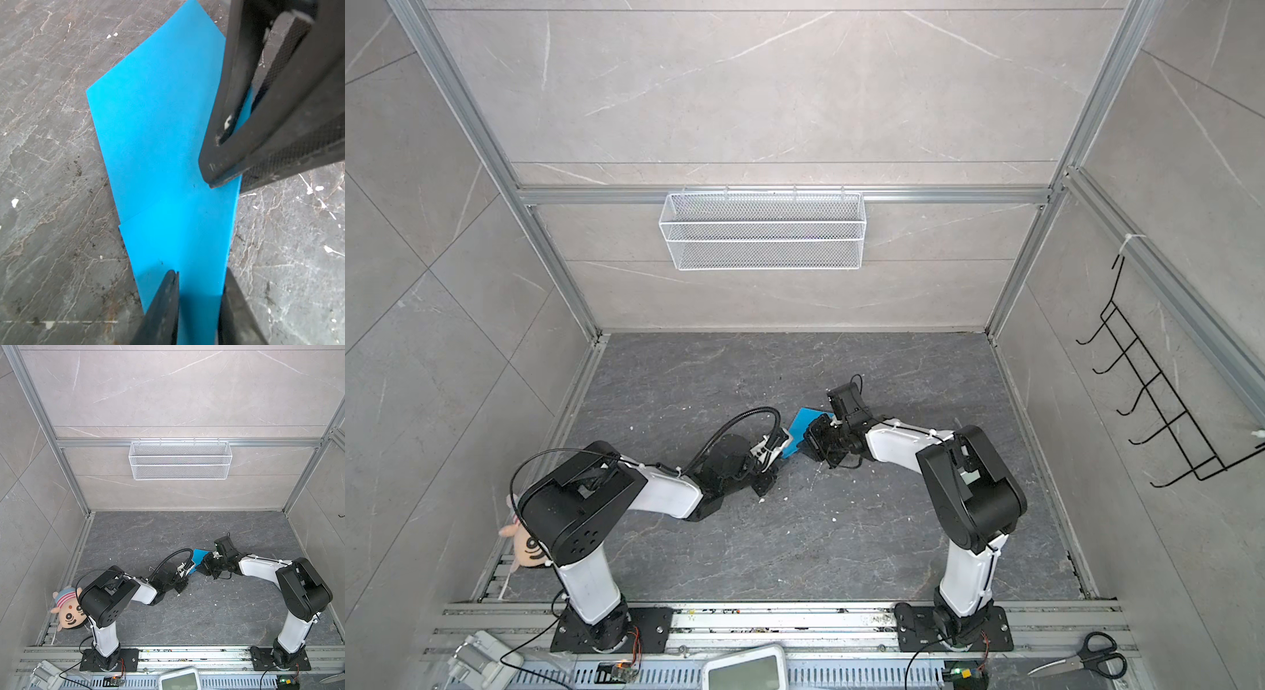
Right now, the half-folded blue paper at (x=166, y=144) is 7.4 cm from the gripper tips.
